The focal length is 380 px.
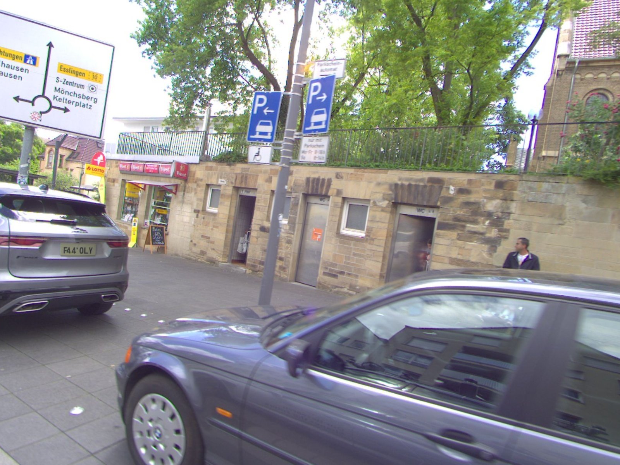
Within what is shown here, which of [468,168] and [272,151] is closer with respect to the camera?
[272,151]

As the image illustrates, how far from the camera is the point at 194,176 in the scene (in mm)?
13098

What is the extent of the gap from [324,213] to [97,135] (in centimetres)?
555

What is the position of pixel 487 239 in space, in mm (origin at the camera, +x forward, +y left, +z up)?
(7550, -3440, -137)

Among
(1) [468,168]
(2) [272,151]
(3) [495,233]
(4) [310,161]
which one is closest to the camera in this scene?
(4) [310,161]

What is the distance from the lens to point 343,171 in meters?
9.60

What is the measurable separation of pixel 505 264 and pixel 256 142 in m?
4.98

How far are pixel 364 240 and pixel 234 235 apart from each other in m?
4.72

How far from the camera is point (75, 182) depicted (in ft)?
187

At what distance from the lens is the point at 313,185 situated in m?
10.1

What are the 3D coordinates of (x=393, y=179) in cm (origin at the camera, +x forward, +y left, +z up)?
(880, -189, 116)

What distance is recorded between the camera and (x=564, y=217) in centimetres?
689

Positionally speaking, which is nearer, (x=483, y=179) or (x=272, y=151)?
(x=272, y=151)

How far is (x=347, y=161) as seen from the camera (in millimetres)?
10116

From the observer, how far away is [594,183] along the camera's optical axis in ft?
22.0

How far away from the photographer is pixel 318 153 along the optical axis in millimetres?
4382

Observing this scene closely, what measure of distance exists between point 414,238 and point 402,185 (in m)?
1.24

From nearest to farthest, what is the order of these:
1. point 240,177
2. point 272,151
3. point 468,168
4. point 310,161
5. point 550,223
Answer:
point 310,161 < point 272,151 < point 550,223 < point 468,168 < point 240,177

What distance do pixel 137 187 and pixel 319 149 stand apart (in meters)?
12.4

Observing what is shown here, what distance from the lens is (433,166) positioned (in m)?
8.56

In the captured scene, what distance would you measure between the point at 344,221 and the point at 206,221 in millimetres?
5142

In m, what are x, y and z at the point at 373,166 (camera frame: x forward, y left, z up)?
(9.26, -1.51, 1.52)

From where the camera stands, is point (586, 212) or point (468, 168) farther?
point (468, 168)
